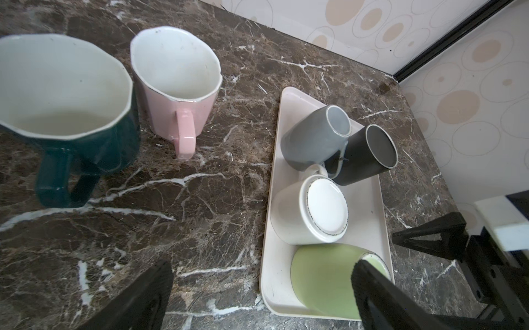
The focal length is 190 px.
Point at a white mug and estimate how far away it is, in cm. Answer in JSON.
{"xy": [309, 216], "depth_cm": 21.9}
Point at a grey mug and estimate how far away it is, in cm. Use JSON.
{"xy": [318, 135], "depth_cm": 27.6}
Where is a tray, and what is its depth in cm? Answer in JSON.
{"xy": [366, 234], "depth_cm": 36.4}
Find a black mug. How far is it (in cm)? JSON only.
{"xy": [368, 156], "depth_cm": 30.1}
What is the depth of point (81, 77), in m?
0.17
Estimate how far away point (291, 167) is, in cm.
33.9
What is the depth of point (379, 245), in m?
0.37
